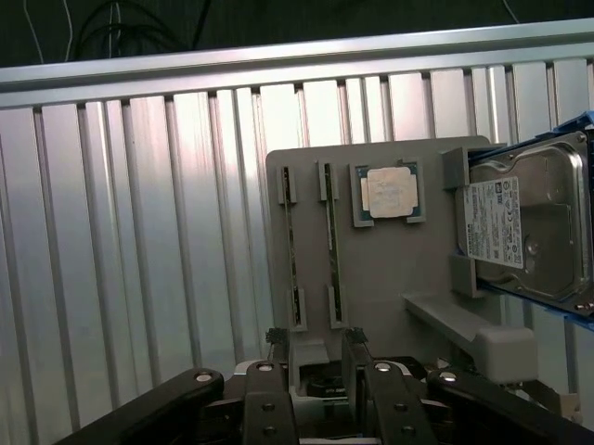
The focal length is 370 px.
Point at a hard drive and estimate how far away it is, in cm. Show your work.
Pixel: (522, 208)
Opposite edges: (521, 145), (525, 296)
Apparent size = sqrt((525 - 521)^2 + (296 - 145)^2) = 151 px
True size: about 10.0 cm
Depth = focal length * true size / apparent size = 370 * 10.0 / 151 = 24.5 cm
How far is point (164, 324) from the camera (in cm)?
33.8
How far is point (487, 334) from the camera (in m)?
0.205
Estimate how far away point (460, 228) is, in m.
0.322
